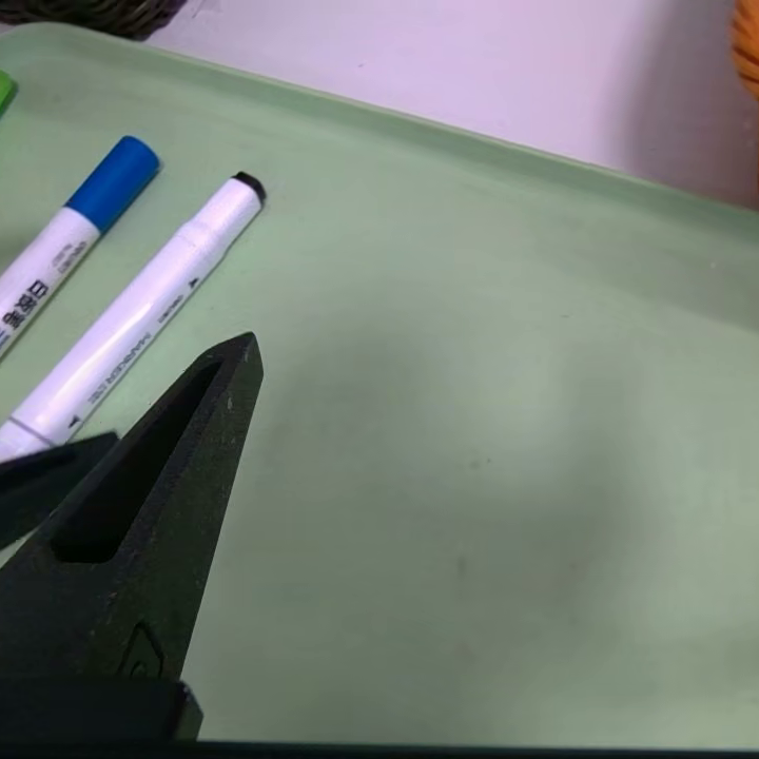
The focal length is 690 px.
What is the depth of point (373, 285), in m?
0.250
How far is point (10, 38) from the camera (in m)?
0.295
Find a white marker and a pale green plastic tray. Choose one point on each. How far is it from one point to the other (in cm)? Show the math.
White marker: pixel (62, 399), depth ≈ 21.5 cm
Pale green plastic tray: pixel (531, 562), depth ≈ 21.2 cm
Gap across the image ≈ 15.5 cm
Depth gap = 21.5 - 21.2 = 0.3 cm
Distance = √(gap across the image² + depth gap²) = √(15.5² + 0.3²) = 15.5 cm
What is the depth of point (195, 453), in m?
0.096
